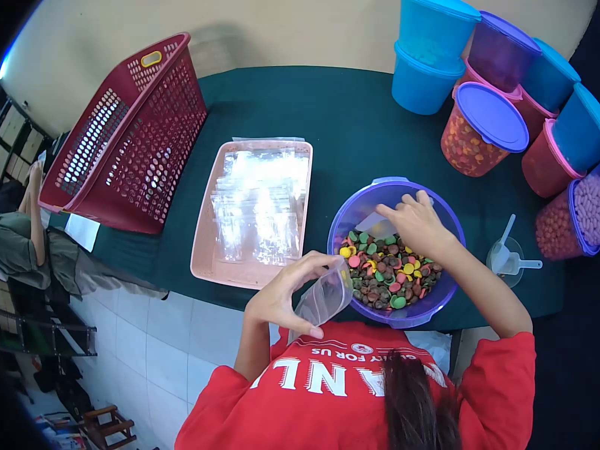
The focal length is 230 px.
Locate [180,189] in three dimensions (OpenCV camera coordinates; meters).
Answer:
(-0.334, -0.095, 0.576)

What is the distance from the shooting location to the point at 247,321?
0.28 m

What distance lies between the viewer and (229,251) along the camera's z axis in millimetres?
495

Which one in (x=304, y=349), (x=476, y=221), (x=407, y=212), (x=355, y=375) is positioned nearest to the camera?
(x=355, y=375)

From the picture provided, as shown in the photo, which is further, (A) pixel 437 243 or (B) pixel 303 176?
(B) pixel 303 176

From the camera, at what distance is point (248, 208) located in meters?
0.47

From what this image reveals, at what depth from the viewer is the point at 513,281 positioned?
0.35m

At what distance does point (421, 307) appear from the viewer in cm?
33.0

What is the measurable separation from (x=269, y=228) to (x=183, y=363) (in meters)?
1.36

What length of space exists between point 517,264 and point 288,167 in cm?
59.6

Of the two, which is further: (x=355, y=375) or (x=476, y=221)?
(x=476, y=221)

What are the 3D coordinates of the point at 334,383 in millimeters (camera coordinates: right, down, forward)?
(31, 161, 190)

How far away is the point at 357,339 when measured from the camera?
29.3 cm

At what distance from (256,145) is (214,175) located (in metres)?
0.12

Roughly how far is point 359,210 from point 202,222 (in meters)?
0.34

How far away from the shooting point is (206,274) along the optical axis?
462 mm

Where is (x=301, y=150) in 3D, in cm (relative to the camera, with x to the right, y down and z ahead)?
(0.1, -16.9, 50.7)

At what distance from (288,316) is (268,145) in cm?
40.0

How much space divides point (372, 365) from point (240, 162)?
0.48m

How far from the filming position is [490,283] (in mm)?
220

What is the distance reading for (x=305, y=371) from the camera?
204 millimetres

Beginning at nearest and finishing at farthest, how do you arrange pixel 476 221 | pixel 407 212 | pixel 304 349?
1. pixel 304 349
2. pixel 407 212
3. pixel 476 221

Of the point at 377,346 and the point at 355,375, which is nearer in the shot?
the point at 355,375
